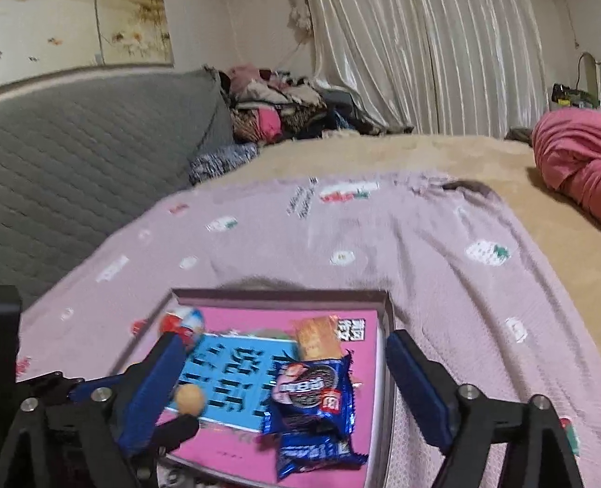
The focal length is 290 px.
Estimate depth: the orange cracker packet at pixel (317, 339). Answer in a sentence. From the lens, the orange cracker packet at pixel (317, 339) is about 27.2 centimetres away.
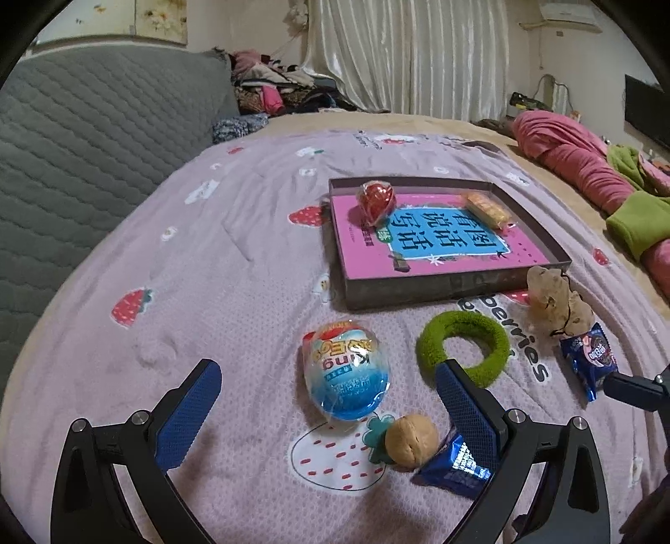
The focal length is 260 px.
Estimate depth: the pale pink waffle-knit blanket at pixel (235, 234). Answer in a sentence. From the lens, the pale pink waffle-knit blanket at pixel (235, 234) is about 31.9 centimetres away.
